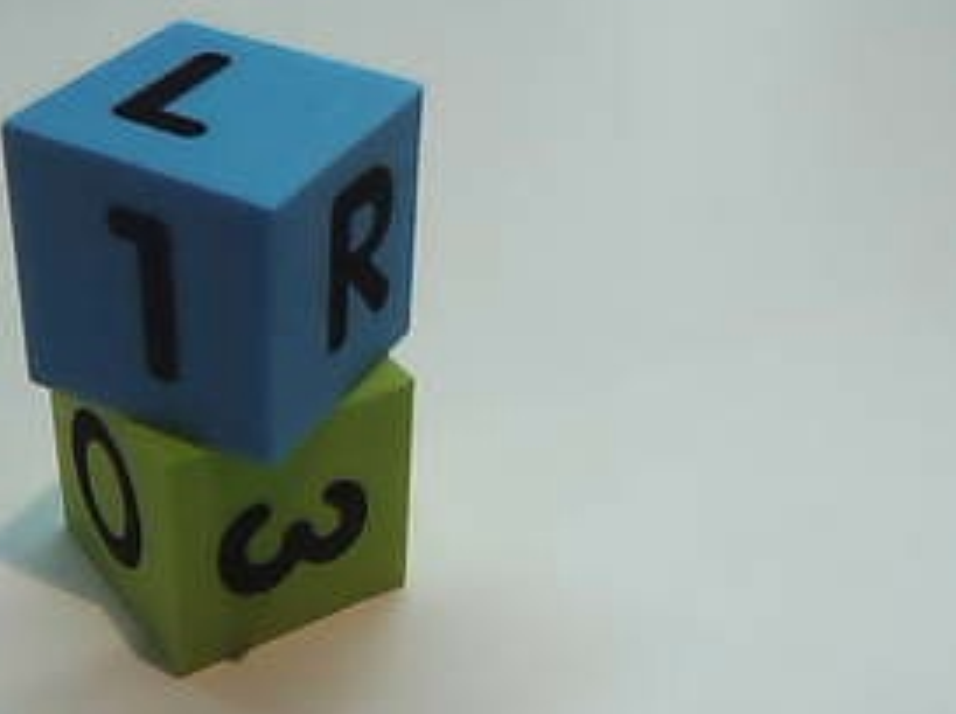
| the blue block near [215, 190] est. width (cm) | 7 |
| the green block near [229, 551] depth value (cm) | 28 |
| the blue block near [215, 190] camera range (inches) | 9 |
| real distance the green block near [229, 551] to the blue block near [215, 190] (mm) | 73 |
